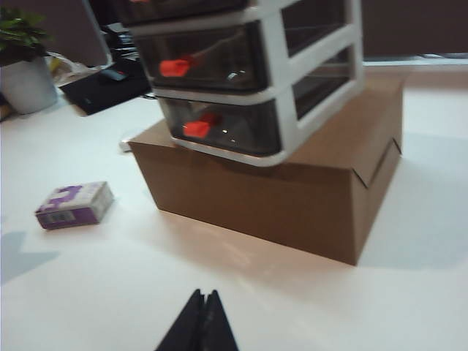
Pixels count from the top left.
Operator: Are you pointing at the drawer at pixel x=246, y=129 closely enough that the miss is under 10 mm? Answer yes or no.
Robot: No.
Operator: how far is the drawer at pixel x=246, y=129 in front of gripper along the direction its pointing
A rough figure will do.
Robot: The drawer at pixel x=246, y=129: 173 mm.
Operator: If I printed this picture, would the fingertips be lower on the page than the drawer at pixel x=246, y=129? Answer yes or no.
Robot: Yes.
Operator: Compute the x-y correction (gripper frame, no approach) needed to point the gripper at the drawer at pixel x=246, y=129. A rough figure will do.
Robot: Move the gripper 11 mm right and 22 mm down.
